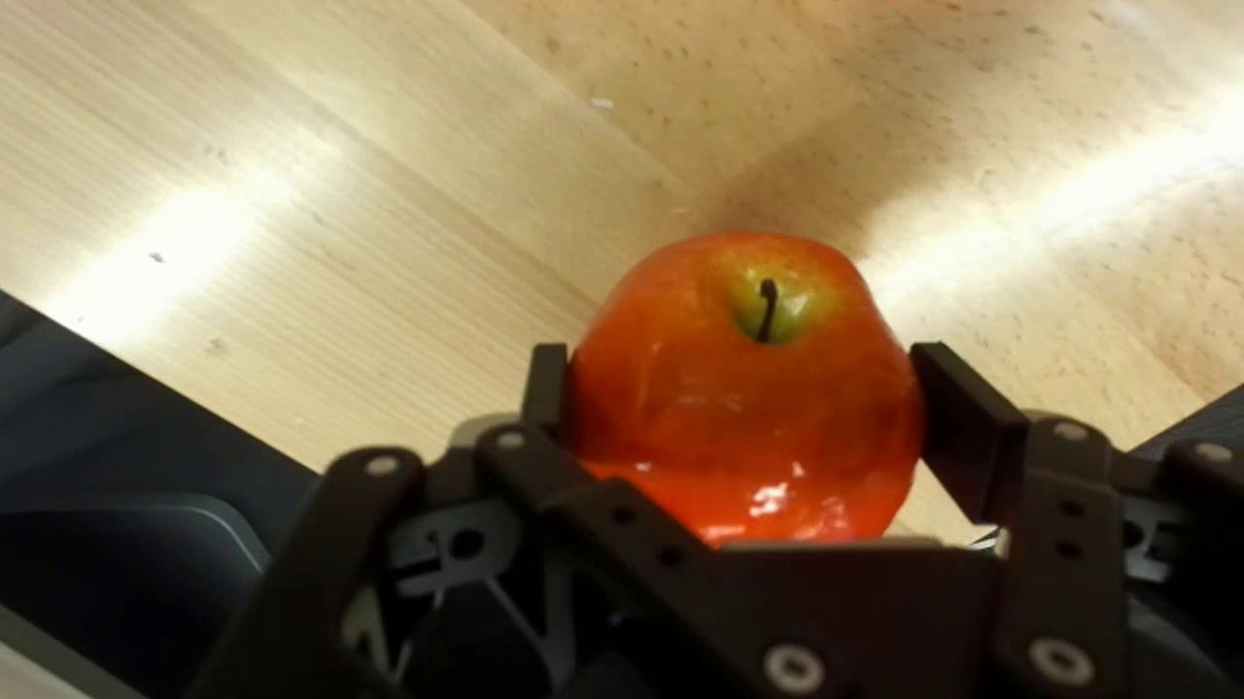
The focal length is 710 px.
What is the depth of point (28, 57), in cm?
18.5
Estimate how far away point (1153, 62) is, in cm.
15.4
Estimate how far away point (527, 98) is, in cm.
17.5
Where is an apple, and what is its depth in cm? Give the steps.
Position in the image: (767, 436)
Edge pixels: (569, 388), (917, 388)
Apparent size = 917 − 569 = 348 px
Actual size ≈ 6.9 cm
Distance from the camera = focal length × actual size ÷ apparent size = 710 × 6.9 ÷ 348 = 14.1 cm
